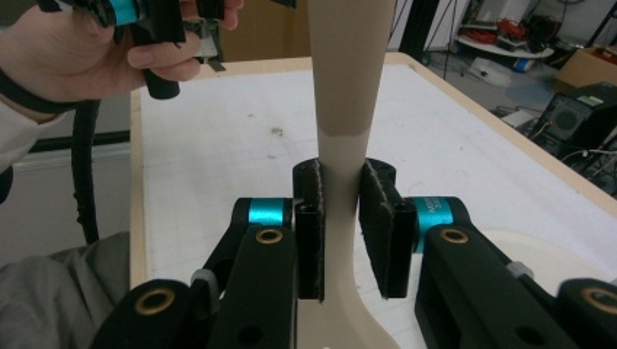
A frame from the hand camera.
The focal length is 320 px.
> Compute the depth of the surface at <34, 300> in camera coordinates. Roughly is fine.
It's about 33 cm away.
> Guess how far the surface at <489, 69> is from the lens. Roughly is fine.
The surface at <489, 69> sits about 250 cm away.
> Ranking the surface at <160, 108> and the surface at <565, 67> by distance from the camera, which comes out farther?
The surface at <565, 67> lies farther out.
